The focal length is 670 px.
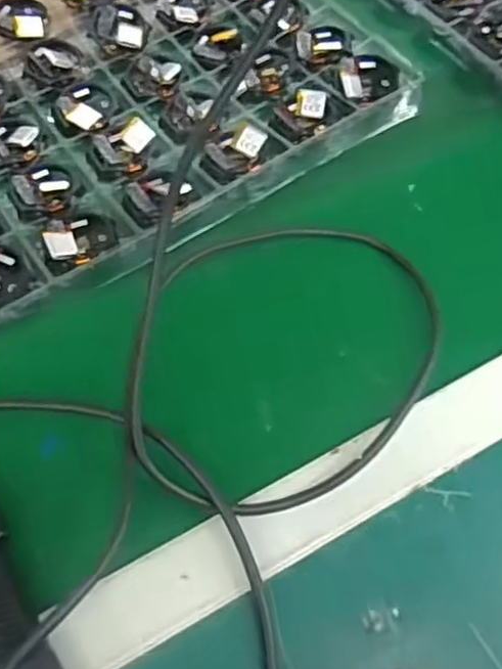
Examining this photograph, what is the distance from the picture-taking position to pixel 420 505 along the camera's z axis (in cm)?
40.2

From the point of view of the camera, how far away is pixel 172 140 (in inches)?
20.40

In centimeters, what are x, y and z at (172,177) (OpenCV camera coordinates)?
(-6.2, -12.2, 50.1)

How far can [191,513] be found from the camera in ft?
1.341

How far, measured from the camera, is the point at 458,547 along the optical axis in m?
0.393

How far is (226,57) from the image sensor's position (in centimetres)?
57.4

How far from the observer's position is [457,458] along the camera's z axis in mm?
417

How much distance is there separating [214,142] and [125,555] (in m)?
0.307

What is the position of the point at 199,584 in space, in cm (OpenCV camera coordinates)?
(-3.0, 13.0, 37.6)

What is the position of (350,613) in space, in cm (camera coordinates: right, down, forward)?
(4.9, 14.0, 37.4)

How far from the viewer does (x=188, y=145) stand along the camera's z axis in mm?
516

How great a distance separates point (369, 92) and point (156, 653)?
17.12 inches

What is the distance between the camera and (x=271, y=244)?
517 millimetres

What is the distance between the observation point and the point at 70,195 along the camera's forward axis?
0.485 m

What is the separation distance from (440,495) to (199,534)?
5.41 inches
